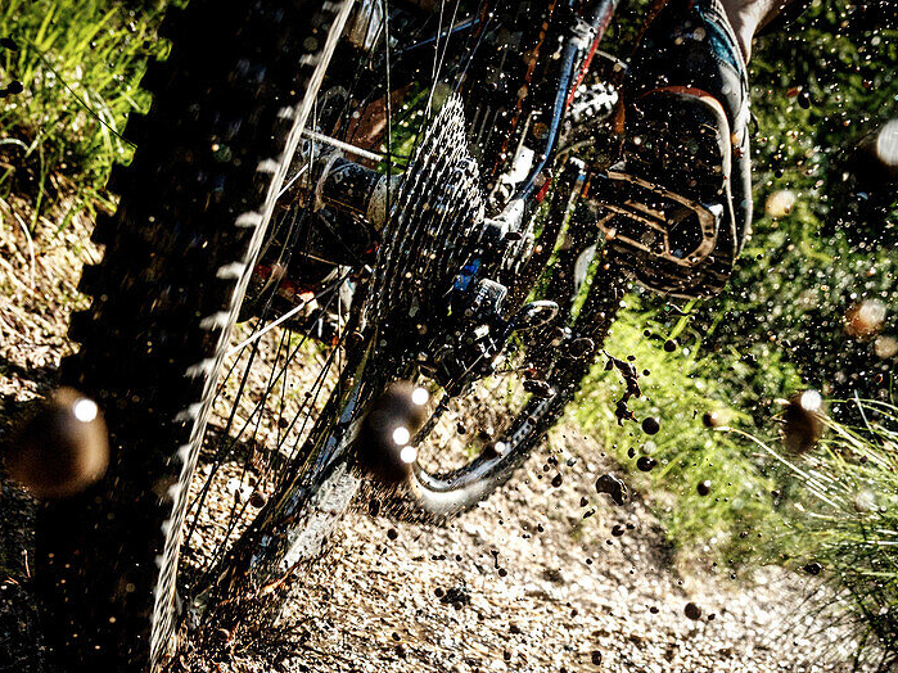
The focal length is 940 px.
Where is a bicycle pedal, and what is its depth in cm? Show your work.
Pixel: (654, 218)
Edges: (586, 190), (716, 245)
Size in the image = √((716 - 586)² + (245 - 190)²) = 141 px
Physical size ≈ 10.0 cm
Distance = focal length × physical size / size in the image = 940 × 10.0 / 141 = 66.7 cm
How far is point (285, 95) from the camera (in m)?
0.328
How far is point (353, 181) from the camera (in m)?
0.486
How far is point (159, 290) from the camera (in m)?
0.342
